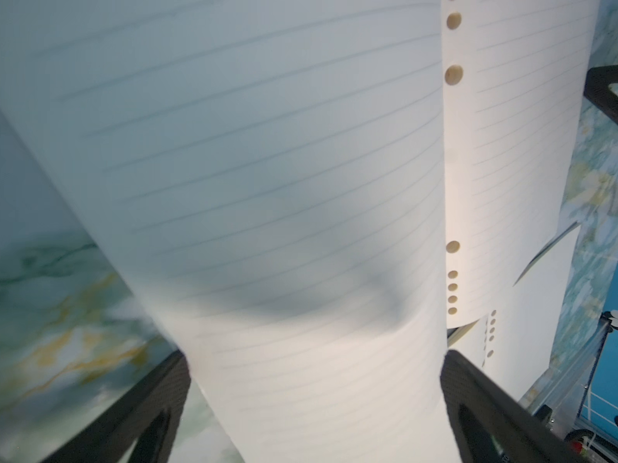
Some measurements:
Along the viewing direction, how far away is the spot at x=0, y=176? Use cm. about 6.0 cm
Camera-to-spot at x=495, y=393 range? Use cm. about 7.4 cm
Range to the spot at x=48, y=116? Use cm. about 6.1 cm
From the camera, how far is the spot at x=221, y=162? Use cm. about 7.6 cm
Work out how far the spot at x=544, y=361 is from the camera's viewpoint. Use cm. about 34.4 cm
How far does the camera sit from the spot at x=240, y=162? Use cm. about 7.7 cm
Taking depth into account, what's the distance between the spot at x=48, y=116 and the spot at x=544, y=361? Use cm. about 49.9 cm
